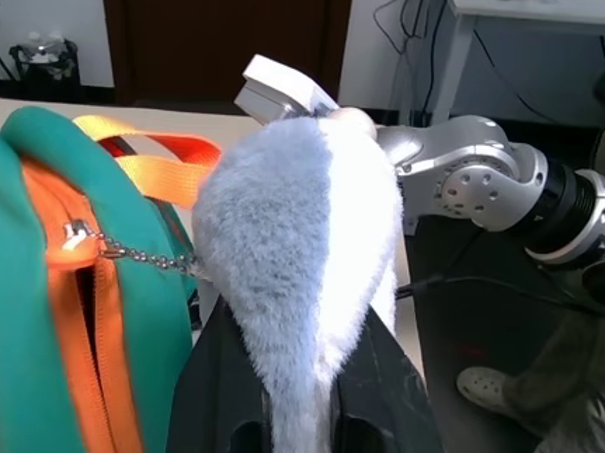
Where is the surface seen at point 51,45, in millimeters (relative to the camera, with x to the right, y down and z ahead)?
(-1036, -749, 2242)

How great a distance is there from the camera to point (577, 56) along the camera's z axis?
2.419m

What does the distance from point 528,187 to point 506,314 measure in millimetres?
1493

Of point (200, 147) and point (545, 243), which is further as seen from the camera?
point (545, 243)

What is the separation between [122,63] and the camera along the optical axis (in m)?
2.353

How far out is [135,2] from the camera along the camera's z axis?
2.235 meters

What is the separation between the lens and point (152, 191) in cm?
22.0

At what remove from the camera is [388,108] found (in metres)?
2.466

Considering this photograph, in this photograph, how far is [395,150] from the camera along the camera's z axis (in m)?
0.347

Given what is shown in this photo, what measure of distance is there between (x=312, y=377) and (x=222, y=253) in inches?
1.10

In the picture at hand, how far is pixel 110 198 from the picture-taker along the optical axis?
0.169 m

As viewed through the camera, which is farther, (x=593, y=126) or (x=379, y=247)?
(x=593, y=126)

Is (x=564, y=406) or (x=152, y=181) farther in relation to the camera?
(x=564, y=406)

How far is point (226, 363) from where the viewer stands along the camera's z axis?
0.087 meters

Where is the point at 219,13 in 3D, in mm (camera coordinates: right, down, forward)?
(-336, -858, 2270)

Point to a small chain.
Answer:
[141, 255]

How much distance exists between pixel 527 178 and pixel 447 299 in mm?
1468
